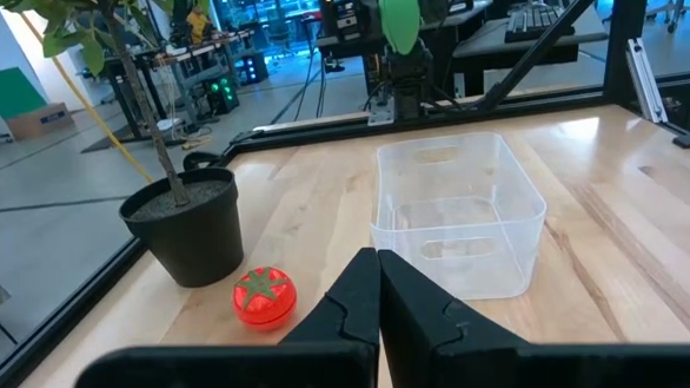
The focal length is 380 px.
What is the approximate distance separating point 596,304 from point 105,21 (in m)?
0.481

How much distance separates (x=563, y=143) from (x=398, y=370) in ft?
1.945

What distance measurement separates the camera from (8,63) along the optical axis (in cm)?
495.0

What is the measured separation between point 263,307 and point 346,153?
410 millimetres

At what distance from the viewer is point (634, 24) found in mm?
618

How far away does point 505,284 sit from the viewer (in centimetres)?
30.8

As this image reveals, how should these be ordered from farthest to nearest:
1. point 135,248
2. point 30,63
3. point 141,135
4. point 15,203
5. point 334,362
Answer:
1. point 30,63
2. point 141,135
3. point 15,203
4. point 135,248
5. point 334,362

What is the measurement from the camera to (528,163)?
1.748ft

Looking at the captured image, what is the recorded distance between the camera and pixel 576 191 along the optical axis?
17.56 inches

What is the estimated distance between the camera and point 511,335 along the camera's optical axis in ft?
0.201

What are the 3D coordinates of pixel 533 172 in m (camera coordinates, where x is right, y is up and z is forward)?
(0.252, 0.028, 0.505)

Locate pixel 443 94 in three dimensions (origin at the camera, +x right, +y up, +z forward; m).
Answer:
(0.196, 0.197, 0.764)

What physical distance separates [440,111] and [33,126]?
6.380 m

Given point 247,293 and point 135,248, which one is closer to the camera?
point 247,293

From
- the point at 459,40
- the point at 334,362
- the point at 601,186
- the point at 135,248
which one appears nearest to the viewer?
the point at 334,362

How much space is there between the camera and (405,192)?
1.593ft

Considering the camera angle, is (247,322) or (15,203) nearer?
(247,322)

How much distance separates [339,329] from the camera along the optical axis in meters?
0.062

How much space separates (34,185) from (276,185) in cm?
427.7

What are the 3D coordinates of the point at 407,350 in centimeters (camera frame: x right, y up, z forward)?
(1.2, -3.0, 7.3)

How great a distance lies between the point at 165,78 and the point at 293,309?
460.0 cm

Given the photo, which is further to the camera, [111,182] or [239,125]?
[239,125]

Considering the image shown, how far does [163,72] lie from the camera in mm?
4252
